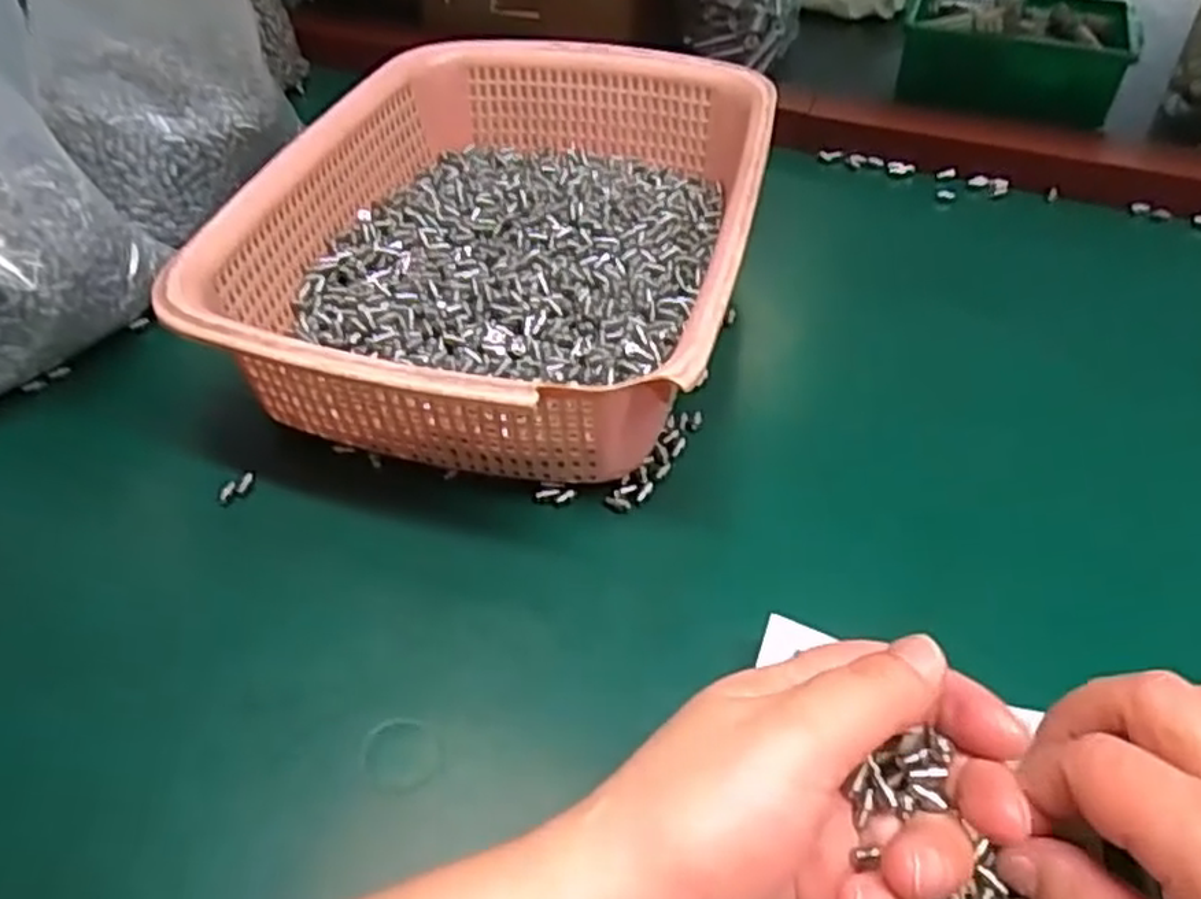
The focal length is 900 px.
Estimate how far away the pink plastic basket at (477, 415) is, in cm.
42.8
